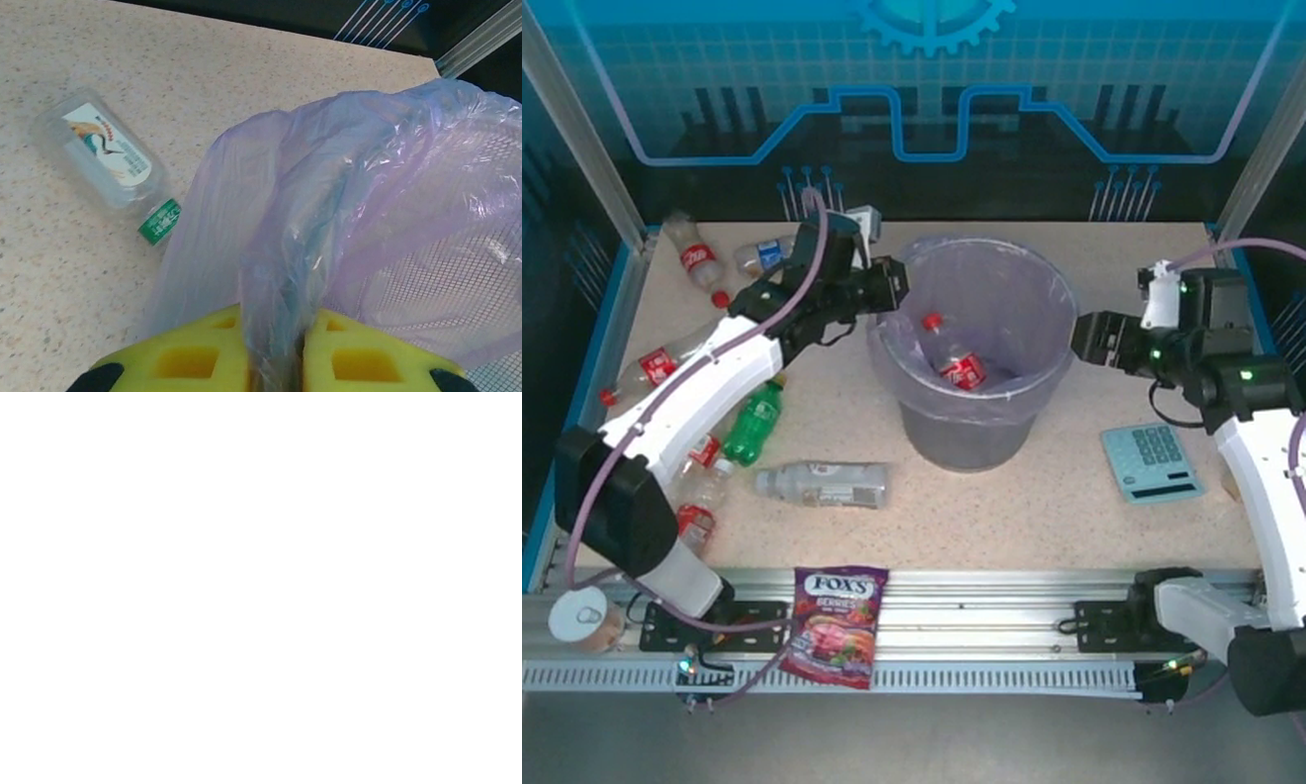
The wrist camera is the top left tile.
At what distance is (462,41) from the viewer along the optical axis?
2.226 ft

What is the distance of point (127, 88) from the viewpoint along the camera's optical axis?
398 mm

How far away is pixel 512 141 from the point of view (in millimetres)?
177

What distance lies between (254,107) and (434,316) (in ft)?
1.05

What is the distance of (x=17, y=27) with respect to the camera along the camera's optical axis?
0.37 metres

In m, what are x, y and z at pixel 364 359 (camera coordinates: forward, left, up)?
(0.070, -0.019, -0.030)

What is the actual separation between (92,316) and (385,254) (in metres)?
0.23

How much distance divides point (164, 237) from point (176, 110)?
14.3 cm

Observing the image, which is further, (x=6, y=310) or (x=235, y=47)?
(x=235, y=47)

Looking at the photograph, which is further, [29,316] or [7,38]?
[7,38]

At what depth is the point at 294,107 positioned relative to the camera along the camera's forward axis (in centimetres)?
49.7

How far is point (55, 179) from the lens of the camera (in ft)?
1.10

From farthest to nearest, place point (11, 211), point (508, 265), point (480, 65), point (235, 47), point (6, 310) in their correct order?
point (480, 65) > point (235, 47) > point (11, 211) > point (6, 310) > point (508, 265)

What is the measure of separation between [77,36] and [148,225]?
0.23m

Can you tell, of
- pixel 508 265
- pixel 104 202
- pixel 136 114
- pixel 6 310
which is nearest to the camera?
pixel 508 265

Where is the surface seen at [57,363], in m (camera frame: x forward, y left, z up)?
(0.290, 0.151, -0.124)

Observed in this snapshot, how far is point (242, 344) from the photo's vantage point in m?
0.07

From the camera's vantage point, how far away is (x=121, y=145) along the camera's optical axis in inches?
12.18

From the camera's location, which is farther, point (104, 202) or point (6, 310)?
point (104, 202)

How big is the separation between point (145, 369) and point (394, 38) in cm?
68.4

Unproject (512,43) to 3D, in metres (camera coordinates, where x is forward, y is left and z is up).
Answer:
(0.636, -0.431, 0.260)

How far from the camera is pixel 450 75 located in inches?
28.39

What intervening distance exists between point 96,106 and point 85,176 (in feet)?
0.23
